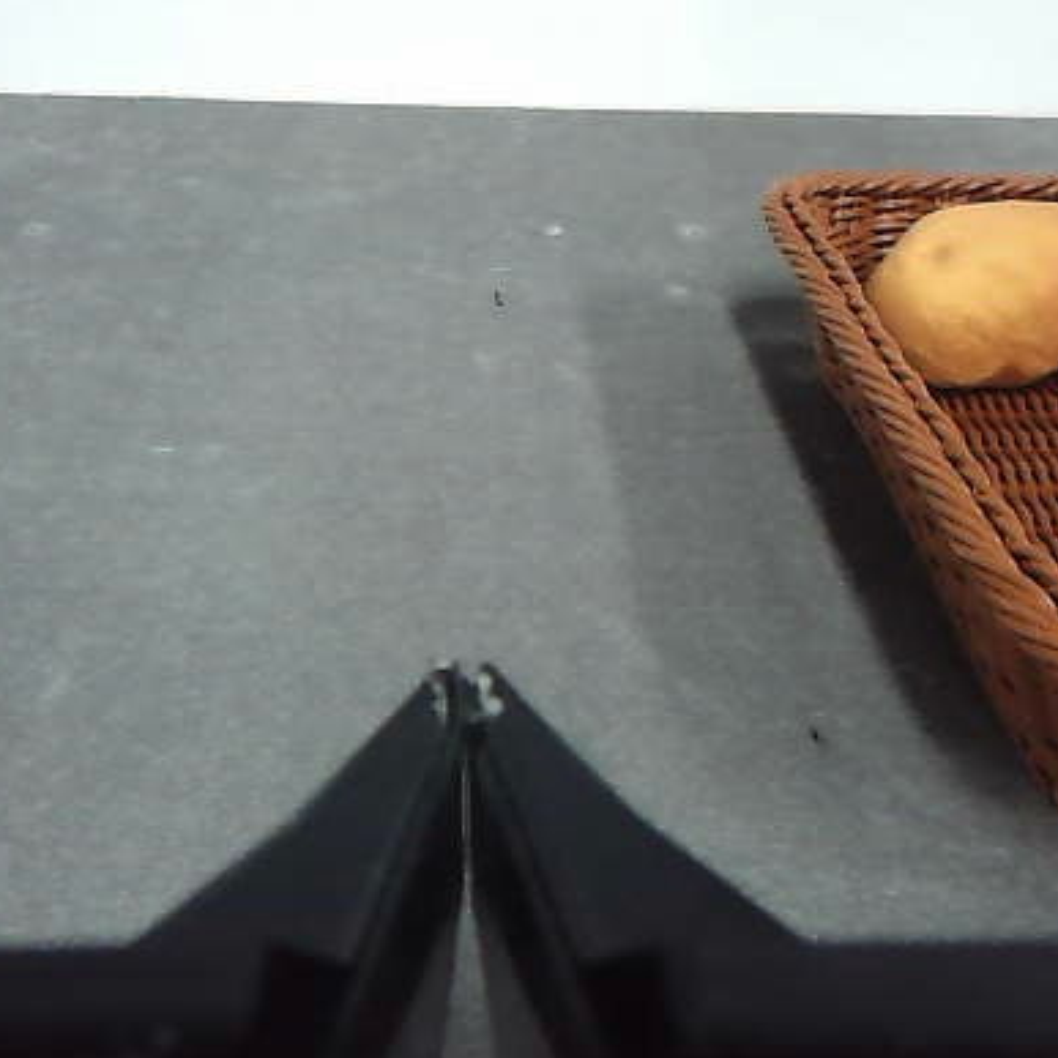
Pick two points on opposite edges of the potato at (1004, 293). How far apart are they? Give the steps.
Physical size ~ 6.2 cm
Edges: (1004, 200), (1004, 386)
Size in pixels = 386 - 200 = 186 px
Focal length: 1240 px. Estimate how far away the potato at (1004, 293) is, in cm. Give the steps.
Distance = focal length * physical size / size in pixels = 1240 * 6.2 / 186 = 41.3 cm
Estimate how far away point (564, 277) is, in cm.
52.5
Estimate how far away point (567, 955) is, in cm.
7.7
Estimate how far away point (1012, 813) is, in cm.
27.9
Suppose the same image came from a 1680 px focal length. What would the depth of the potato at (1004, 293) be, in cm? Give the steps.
Distance = focal length * physical size / size in pixels = 1680 * 6.2 / 186 = 56.0 cm
